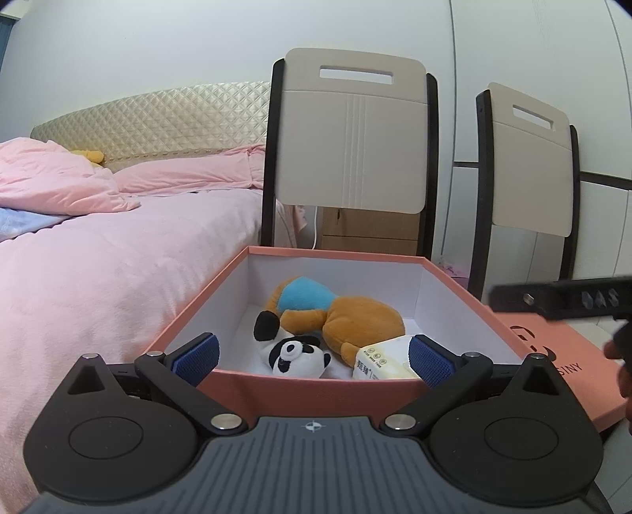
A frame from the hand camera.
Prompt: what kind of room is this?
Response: It looks like a bedroom with a bed and white cabinets.

Prompt: Give an estimate of the distance between the point at (x=349, y=31) and the brown plush near (x=348, y=312). Answer in inches. A rough figure will do.
Response: About 58 inches.

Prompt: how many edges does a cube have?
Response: 12 edges

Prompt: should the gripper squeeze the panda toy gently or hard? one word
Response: Gently

Prompt: How far is the pink bed near (x=119, y=253) from where the picture was taken (inches)? A rough figure will do.
Response: About 10 inches.

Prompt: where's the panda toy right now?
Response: inside the open box

